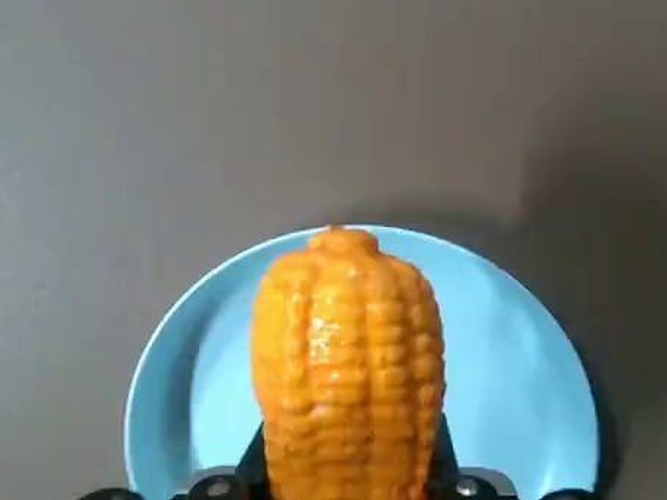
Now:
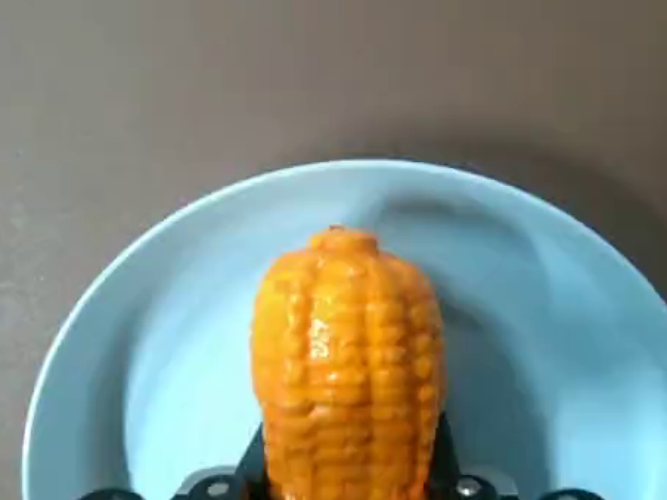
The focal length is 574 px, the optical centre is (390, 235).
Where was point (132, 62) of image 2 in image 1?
[237, 133]
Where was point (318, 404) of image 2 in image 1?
moved
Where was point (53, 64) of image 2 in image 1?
[183, 127]
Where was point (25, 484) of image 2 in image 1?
[127, 411]
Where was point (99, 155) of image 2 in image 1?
[204, 192]
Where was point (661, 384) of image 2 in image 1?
[568, 398]
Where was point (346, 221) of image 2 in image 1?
hidden
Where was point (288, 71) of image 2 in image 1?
[343, 154]
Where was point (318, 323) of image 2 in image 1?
moved
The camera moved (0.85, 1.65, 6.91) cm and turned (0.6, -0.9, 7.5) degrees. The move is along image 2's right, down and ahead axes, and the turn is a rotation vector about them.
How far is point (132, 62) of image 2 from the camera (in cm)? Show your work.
In image 1: (237, 133)
Lens distortion: small
Without the rotation = (237, 133) rotated by (-0.6, 0.9, -7.5) degrees = (235, 160)
Disparity in x = 235 − 132 = 103 px
Pixels from centre = 235 − 390 = -155 px
Depth = (focal length × move right − pixels from centre × move ahead) ÷ disparity = (574 × 0.85 − (-155) × 6.91) ÷ 103 = (487.9 − (-1071.05)) ÷ 103 = 1558.95 ÷ 103 = 15.1 cm
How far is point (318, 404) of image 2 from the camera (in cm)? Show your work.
In image 1: it moved, so can't triangulate
Estimated depth ≈ 11.2 cm
